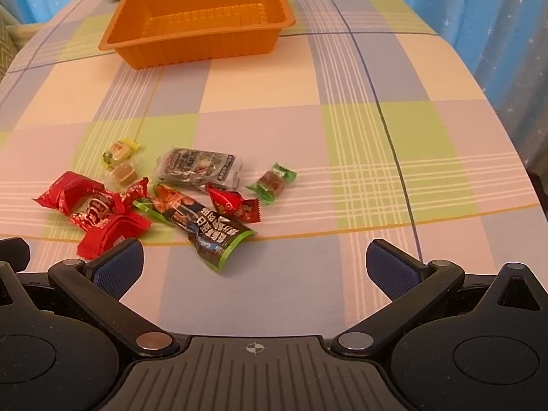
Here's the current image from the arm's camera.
Now determine: the empty orange tray or the grey foil pack, which is farther from the camera?
Answer:
empty orange tray
What is the longest dimension of the grey foil pack in inches? Number only.
Answer:
3.2
